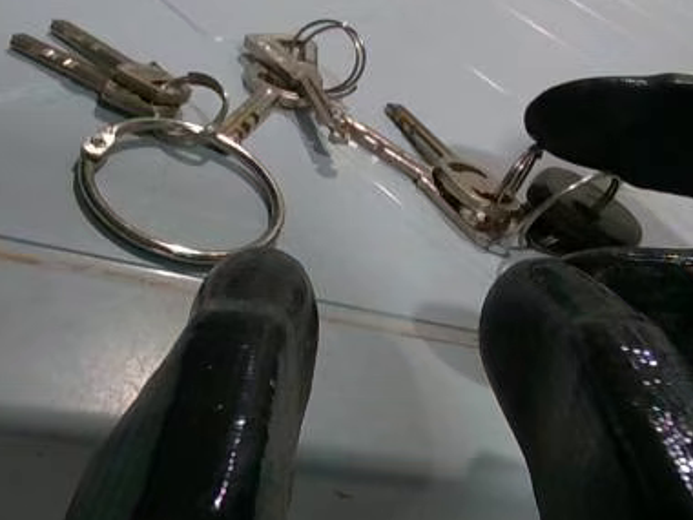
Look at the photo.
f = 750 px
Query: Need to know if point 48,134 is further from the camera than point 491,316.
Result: Yes.
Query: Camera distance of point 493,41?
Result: 12.3 in.
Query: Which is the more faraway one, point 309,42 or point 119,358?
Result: Point 309,42.
